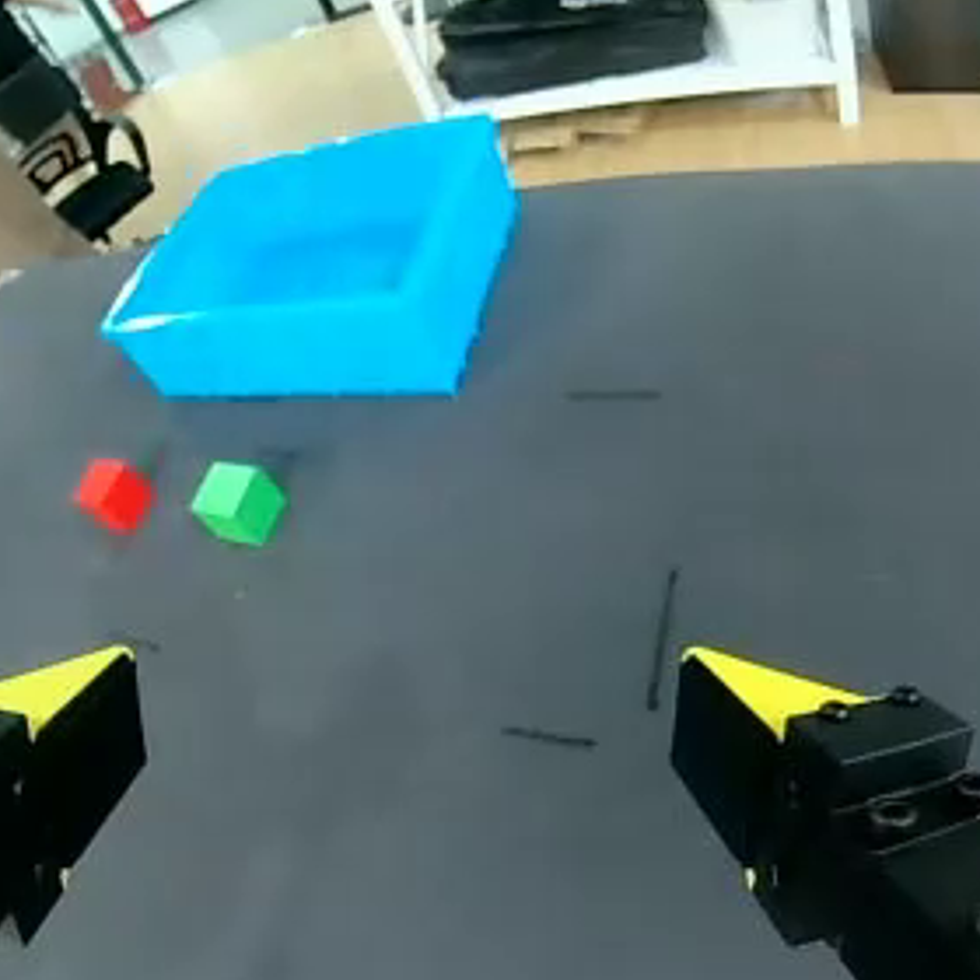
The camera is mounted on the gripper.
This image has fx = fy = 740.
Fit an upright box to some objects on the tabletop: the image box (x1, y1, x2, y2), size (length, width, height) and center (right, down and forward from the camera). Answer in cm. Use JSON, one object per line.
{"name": "green cube", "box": [192, 462, 287, 546], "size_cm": [3.8, 3.4, 2.7], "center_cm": [-12.4, 1.3, 36.3]}

